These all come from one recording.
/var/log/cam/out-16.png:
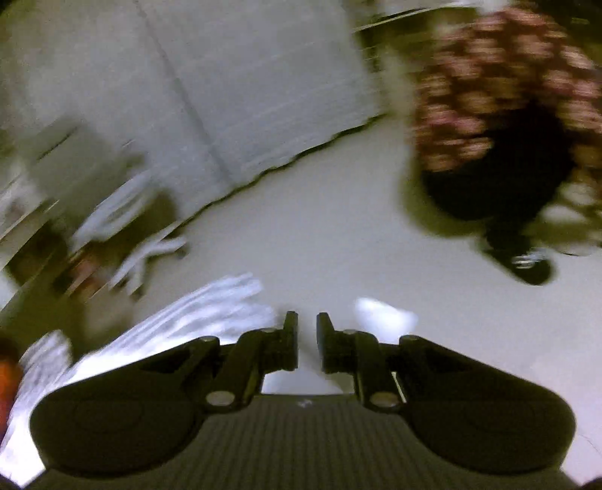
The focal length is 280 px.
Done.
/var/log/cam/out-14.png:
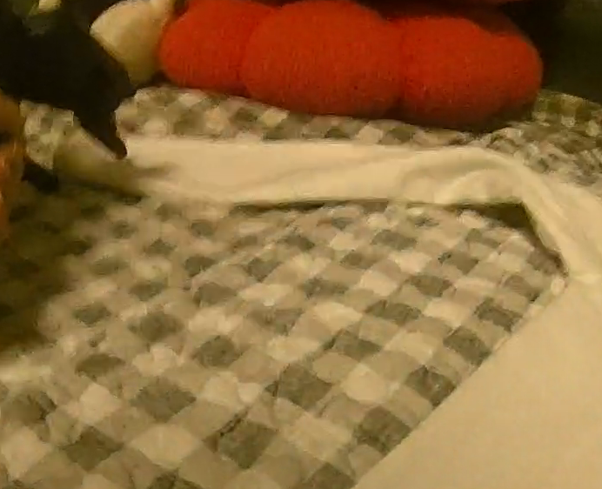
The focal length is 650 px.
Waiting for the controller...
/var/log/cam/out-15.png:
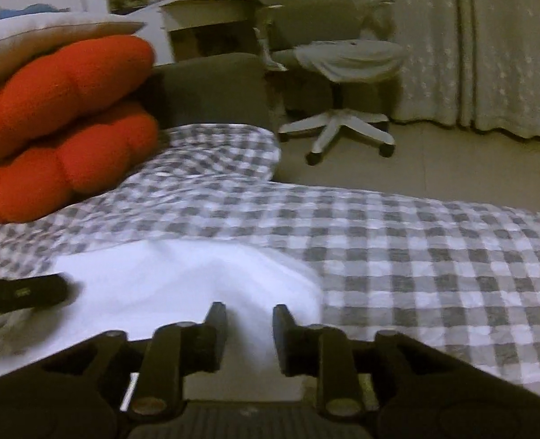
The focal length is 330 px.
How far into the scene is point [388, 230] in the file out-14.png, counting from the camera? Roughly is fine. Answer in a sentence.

Point [388, 230] in the file out-14.png lies at roughly 0.3 metres from the camera.

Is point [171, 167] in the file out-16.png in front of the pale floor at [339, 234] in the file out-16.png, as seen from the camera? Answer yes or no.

no

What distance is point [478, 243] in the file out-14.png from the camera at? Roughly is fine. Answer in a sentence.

Point [478, 243] in the file out-14.png lies at roughly 0.3 metres from the camera.

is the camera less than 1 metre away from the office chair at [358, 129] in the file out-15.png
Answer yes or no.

no

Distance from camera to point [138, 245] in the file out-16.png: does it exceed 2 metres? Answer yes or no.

no

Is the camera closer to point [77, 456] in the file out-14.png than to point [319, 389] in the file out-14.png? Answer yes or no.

yes

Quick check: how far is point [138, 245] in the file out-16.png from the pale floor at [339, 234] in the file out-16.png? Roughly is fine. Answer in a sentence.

Point [138, 245] in the file out-16.png and the pale floor at [339, 234] in the file out-16.png sit about 1.1 metres from each other.

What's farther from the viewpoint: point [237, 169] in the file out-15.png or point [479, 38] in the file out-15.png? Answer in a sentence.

When point [237, 169] in the file out-15.png and point [479, 38] in the file out-15.png are compared by camera distance, the farther is point [479, 38] in the file out-15.png.

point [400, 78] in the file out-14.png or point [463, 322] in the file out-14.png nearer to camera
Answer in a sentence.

The nearer to the camera, of point [400, 78] in the file out-14.png and point [463, 322] in the file out-14.png, is point [463, 322] in the file out-14.png.

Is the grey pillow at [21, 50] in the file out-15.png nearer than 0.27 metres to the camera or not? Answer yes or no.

no

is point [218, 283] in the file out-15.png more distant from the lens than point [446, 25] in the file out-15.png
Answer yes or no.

no

